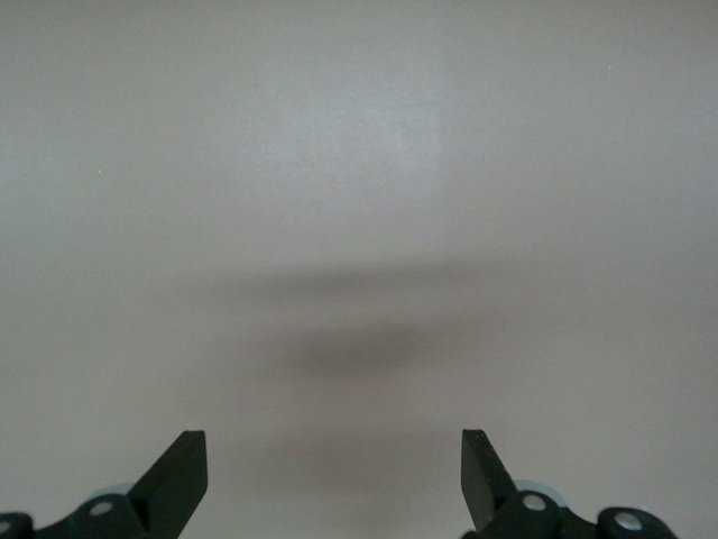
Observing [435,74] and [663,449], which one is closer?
[435,74]

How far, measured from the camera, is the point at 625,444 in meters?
0.54

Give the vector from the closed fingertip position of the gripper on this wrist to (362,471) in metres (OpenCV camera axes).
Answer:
(0.011, 0.187, 0.384)

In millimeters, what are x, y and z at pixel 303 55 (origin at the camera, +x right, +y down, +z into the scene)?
(-62, -231, 457)

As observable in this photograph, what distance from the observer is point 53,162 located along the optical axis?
0.48 m

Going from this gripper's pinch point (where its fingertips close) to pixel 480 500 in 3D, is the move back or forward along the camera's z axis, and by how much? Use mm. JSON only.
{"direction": "back", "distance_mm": 39}

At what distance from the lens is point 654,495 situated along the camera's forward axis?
54.7 cm

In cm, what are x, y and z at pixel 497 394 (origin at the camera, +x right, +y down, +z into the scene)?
(16.4, 14.6, 52.6)

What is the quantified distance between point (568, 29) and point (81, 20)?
0.51 meters

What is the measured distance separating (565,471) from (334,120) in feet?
1.67

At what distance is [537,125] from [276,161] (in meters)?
0.28

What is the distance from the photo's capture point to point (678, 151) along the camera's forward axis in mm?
466

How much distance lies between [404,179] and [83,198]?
14.25 inches

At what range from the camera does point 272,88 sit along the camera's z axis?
0.46 m

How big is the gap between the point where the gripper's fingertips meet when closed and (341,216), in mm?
350

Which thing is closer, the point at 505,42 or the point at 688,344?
the point at 505,42

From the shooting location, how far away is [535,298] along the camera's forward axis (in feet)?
1.65

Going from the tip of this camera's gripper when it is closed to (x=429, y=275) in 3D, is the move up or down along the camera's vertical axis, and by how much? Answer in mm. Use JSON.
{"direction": "up", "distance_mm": 61}

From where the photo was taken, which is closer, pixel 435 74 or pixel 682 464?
pixel 435 74

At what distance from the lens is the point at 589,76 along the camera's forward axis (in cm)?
45.4

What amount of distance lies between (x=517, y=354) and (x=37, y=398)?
59.0cm

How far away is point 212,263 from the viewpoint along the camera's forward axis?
19.74 inches

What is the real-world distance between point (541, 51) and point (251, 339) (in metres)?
0.45

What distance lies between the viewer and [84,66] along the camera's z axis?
0.46 metres

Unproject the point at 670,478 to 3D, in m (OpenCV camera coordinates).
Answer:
(0.387, 0.257, 0.543)
